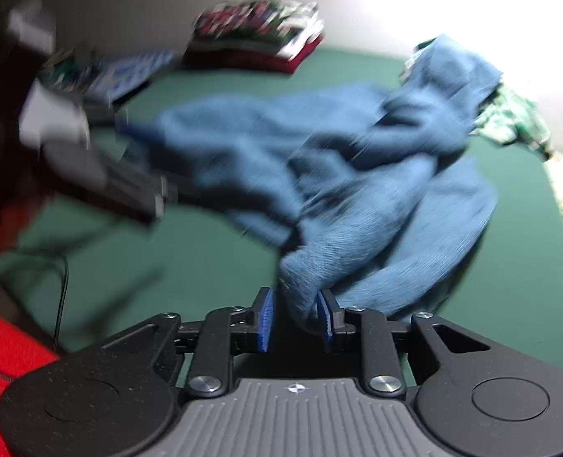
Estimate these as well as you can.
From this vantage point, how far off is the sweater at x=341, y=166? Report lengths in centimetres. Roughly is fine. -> Approximately 33 cm
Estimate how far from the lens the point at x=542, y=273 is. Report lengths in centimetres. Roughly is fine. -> Approximately 24 cm
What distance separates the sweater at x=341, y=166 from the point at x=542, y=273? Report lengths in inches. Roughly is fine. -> Approximately 10 in
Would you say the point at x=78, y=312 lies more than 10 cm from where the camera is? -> Yep
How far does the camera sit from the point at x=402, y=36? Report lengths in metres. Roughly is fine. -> Approximately 0.60 m
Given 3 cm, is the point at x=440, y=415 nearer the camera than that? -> Nope
